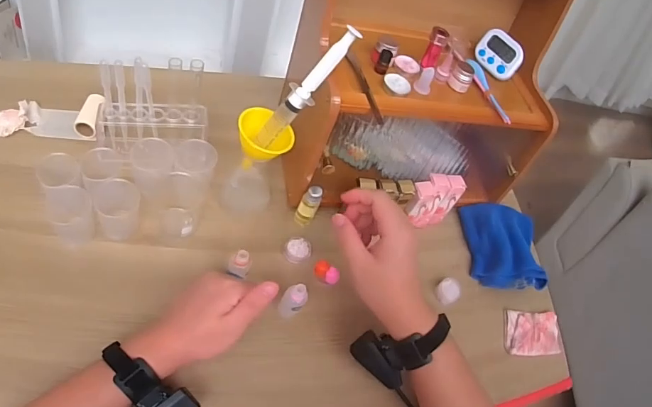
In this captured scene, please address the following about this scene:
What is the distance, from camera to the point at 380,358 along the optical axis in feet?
1.456

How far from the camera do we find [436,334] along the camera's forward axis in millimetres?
419

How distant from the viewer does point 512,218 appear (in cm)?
66.3

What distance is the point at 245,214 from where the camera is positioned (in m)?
0.555

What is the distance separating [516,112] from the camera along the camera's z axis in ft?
1.810

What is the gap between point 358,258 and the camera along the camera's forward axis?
41.8 centimetres

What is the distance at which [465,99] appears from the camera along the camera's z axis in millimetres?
525

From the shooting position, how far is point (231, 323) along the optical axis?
376mm

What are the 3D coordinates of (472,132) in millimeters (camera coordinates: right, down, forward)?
(241, -102, 672)

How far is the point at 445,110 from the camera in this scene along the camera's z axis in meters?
0.491

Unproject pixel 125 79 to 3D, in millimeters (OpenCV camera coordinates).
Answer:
(-232, -144, 455)

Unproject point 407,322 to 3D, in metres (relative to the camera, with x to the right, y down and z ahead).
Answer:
(0.085, 0.117, 0.416)
